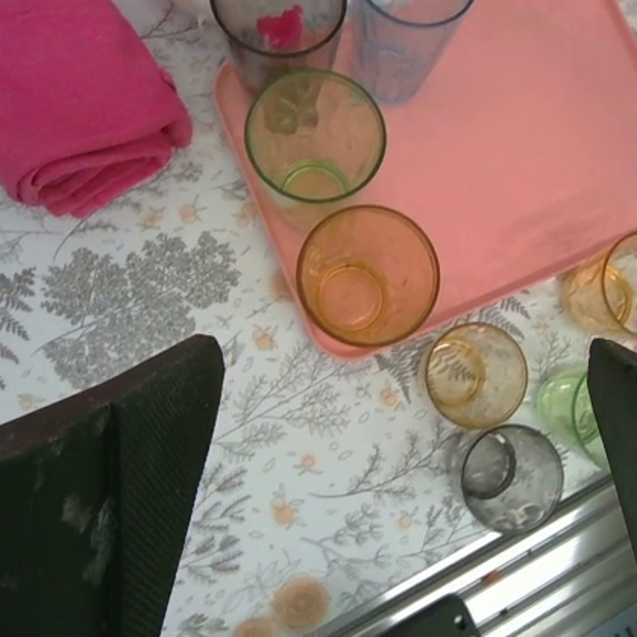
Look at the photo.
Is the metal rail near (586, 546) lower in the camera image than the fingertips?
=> yes
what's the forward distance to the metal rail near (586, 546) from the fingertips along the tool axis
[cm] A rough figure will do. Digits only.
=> 6
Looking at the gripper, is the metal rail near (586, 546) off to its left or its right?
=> right
